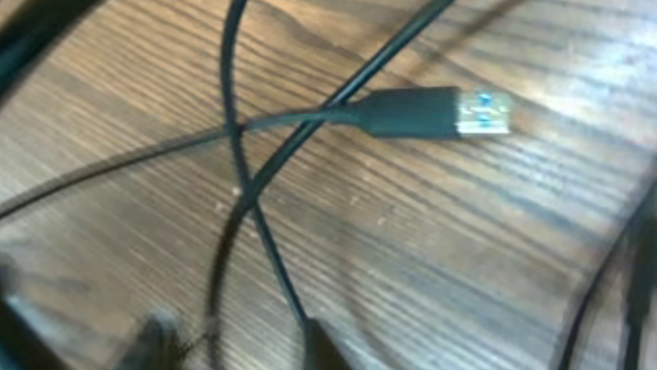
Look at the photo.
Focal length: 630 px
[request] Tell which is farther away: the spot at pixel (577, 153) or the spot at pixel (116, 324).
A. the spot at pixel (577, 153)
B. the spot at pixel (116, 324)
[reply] B. the spot at pixel (116, 324)
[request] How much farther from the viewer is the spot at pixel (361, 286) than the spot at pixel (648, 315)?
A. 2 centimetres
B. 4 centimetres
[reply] B. 4 centimetres
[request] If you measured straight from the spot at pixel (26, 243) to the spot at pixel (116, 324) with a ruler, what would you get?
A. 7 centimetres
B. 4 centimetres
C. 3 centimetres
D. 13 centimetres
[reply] A. 7 centimetres
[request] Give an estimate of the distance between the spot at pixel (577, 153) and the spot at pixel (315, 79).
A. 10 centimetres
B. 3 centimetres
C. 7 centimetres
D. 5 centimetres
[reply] A. 10 centimetres
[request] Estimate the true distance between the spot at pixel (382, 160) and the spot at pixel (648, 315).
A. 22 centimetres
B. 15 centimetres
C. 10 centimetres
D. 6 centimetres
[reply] C. 10 centimetres
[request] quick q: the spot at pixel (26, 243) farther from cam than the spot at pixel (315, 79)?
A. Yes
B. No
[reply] A. Yes
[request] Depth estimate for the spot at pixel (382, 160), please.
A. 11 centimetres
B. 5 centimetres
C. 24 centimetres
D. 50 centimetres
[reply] C. 24 centimetres
